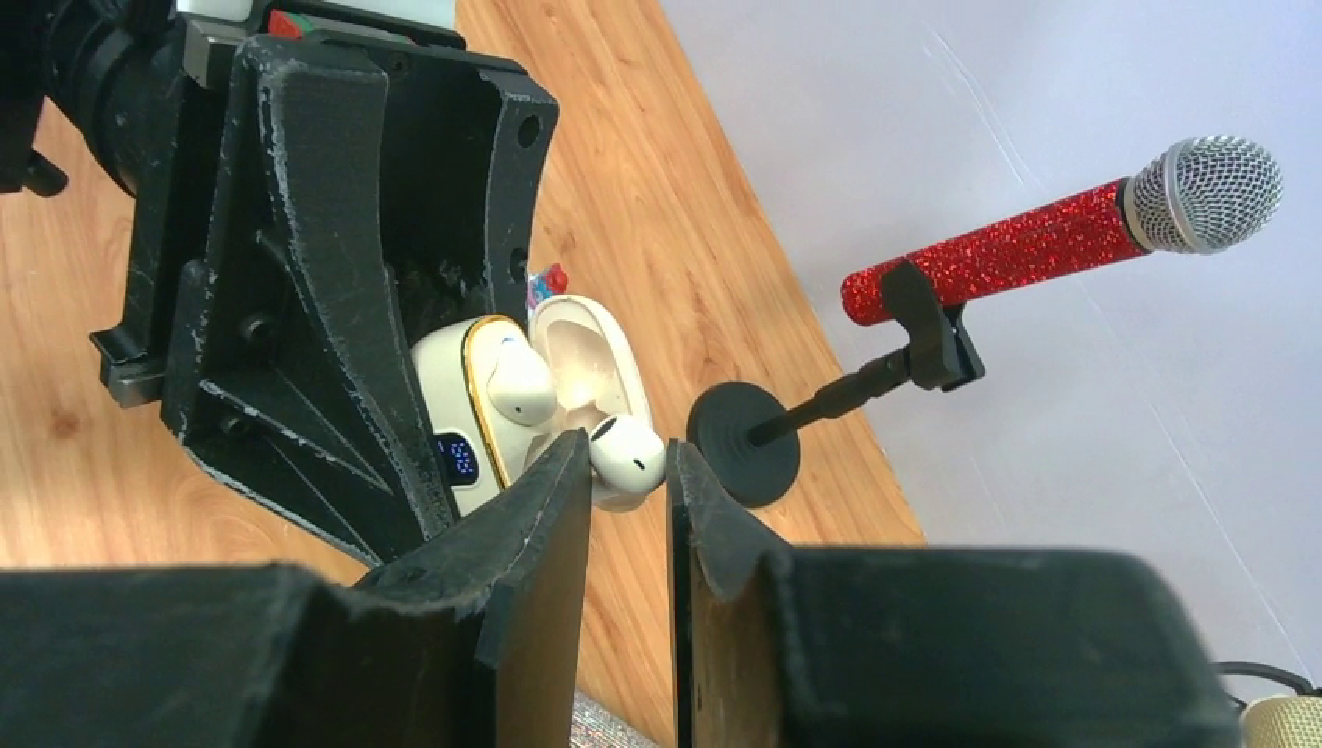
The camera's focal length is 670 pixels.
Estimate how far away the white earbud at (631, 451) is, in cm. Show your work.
Real size ≈ 1.5 cm
Edges: (603, 481), (652, 431)
Apparent size = sqrt((652 - 603)^2 + (481 - 431)^2) = 70 px
Distance from the camera = focal length * real size / apparent size = 670 * 1.5 / 70 = 14.4 cm
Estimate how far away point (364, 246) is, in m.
0.13
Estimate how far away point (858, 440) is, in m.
0.65
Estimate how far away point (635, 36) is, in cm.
71.5
